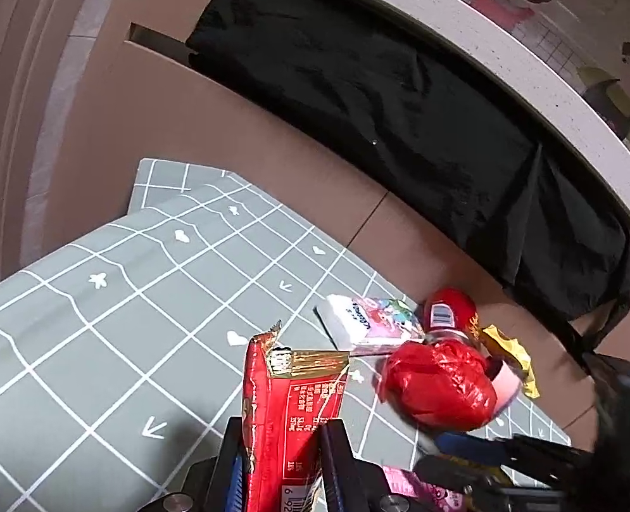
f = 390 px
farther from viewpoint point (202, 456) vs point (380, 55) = point (380, 55)
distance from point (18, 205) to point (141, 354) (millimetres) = 542
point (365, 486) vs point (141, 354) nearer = point (365, 486)
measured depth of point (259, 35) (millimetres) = 421
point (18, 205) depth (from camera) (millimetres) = 530
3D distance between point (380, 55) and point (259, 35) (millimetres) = 146
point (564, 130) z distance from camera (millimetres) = 352
